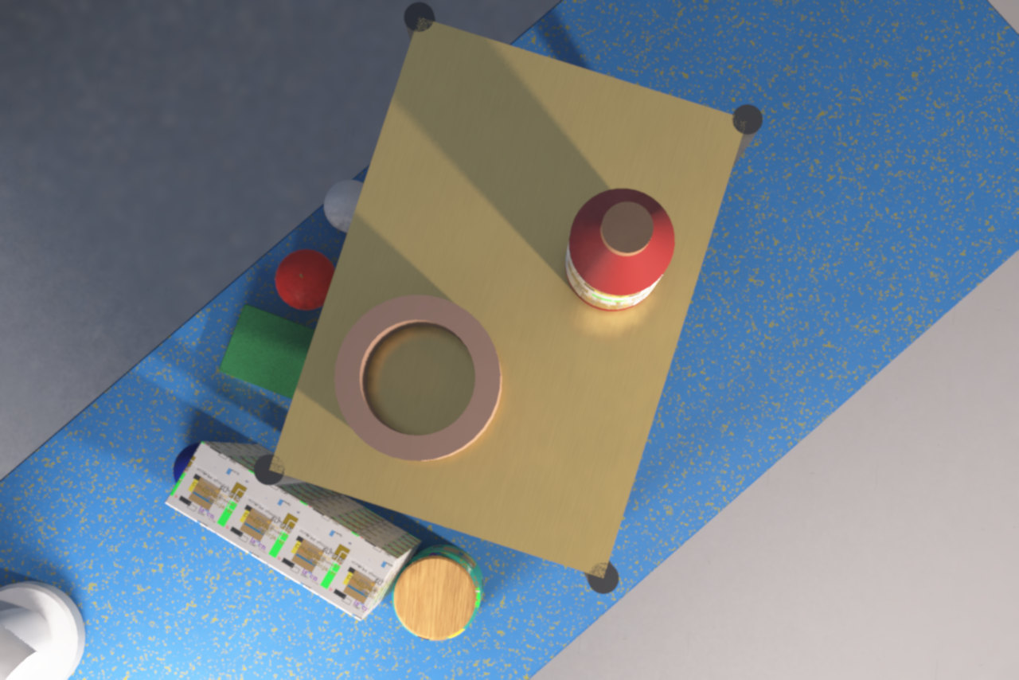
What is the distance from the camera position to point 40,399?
7.858 feet

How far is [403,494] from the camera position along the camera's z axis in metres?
1.067

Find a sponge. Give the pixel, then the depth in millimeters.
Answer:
(267, 350), 1579 millimeters

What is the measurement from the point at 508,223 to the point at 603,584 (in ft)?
0.837

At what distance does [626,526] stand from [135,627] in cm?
50.9

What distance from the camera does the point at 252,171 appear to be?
241.8cm

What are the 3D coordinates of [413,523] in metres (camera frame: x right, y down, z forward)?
(-0.098, 0.187, 1.591)

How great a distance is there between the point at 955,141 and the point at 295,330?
0.705 m

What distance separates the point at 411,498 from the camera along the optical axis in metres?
1.067

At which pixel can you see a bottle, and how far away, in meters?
[618, 248], 0.902 meters

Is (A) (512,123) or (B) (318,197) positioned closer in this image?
(A) (512,123)

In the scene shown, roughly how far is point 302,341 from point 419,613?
12.34 inches

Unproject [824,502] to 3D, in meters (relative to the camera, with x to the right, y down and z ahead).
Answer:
(0.477, 0.246, 2.367)

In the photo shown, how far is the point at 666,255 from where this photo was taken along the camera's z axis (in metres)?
0.948

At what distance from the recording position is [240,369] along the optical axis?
5.178 ft

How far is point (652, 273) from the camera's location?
94.6 centimetres

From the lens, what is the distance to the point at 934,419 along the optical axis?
2374 millimetres

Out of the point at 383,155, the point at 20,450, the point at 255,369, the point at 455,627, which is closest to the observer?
the point at 383,155

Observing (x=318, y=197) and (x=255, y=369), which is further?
(x=318, y=197)
